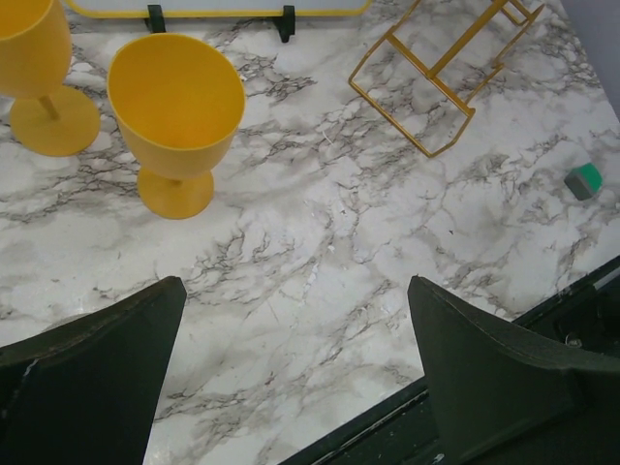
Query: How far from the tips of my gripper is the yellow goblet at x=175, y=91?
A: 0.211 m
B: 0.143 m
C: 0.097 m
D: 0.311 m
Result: A
